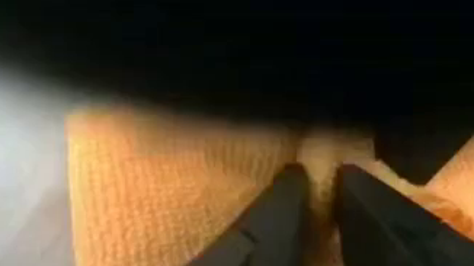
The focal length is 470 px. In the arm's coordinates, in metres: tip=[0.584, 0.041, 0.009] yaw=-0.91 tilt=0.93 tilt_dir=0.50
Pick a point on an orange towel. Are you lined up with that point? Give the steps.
Orange towel: at (317, 148)
Spot straight below the gripper: (305, 198)
Gap right in the picture: about 0.001 m
Gap up in the picture: about 0.012 m
Picture right, in the arm's axes = (cos(yaw), sin(yaw)) = (cos(-0.91), sin(-0.91)) = (0.614, -0.790)
Picture up, in the arm's axes = (-sin(yaw), cos(yaw)) = (0.790, 0.614)
Move = gap right * picture right + gap up * picture up = 0.001 * (0.614, -0.790) + 0.012 * (0.790, 0.614) = (0.010, 0.007) m
Target = tip + move = (0.584, 0.041) + (0.010, 0.007) = (0.594, 0.048) m
Length of the move = sqrt(0.010^2 + 0.007^2) = 0.012 m
Lined up (within 0.02 m)? 0.012 < 0.02, so yes
